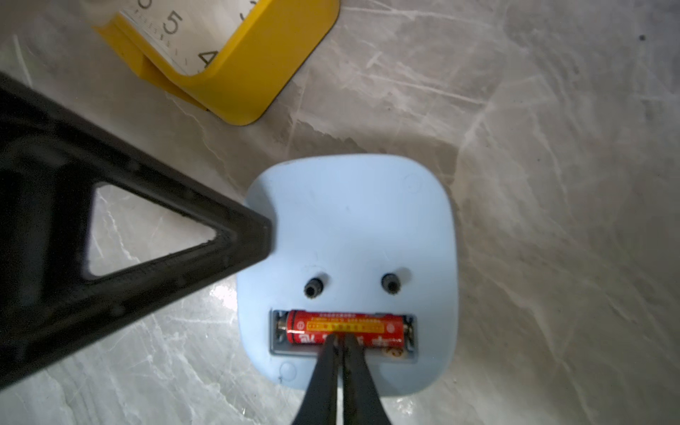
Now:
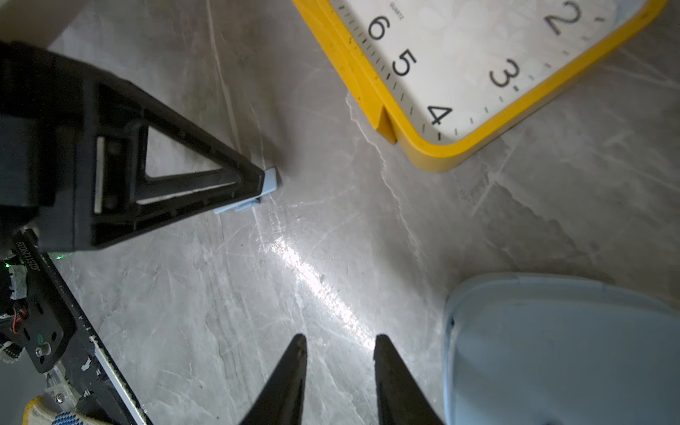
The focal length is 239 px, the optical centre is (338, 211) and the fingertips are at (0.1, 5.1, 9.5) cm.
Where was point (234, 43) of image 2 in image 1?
[44, 54]
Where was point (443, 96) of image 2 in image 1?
[209, 42]
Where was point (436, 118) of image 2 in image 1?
[207, 62]
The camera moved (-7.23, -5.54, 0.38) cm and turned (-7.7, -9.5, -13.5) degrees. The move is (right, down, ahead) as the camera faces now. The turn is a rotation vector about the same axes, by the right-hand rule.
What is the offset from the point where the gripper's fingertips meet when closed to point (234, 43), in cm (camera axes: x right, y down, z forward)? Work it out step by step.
Same point in image 1: (44, 54)
Lens distortion: small
Corrected for the turn = (44, 54) rotated by (7.7, 9.5, 13.5) degrees = (145, -25)
Shift in x = 145 - 234 = -89 px
Pixels from centre = 145 - 338 = -193 px
Depth = (focal length * move right - pixels from centre * move ahead) / shift = (239 * (-7.23) - (-193) * 0.38) / (-89) = (-1727.97 - (-73.34)) / (-89) = -1654.63 / (-89) = 18.6 cm
Right of the camera ≈ -8.1 cm
Down from the camera ≈ -12.2 cm
Offset = (right, down, depth) - fingertips = (-8.1, -12.2, 18.6) - (0.1, 5.1, 9.5) = (-8.2, -17.3, 9.1) cm
Between the fingers? no
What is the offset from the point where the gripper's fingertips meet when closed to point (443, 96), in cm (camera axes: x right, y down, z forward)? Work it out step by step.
Same point in image 1: (209, 42)
Lens distortion: small
Corrected for the turn = (209, 42) rotated by (7.7, 9.5, 13.5) degrees = (292, -22)
Shift in x = 292 - 443 = -151 px
Pixels from centre = 292 - 338 = -46 px
Depth = (focal length * move right - pixels from centre * move ahead) / shift = (239 * (-7.23) - (-46) * 0.38) / (-151) = (-1727.97 - (-17.48)) / (-151) = -1710.49 / (-151) = 11.3 cm
Right of the camera ≈ 4.9 cm
Down from the camera ≈ -5.1 cm
Offset = (right, down, depth) - fingertips = (4.9, -5.1, 11.3) - (0.1, 5.1, 9.5) = (4.8, -10.2, 1.8) cm
Between the fingers? no
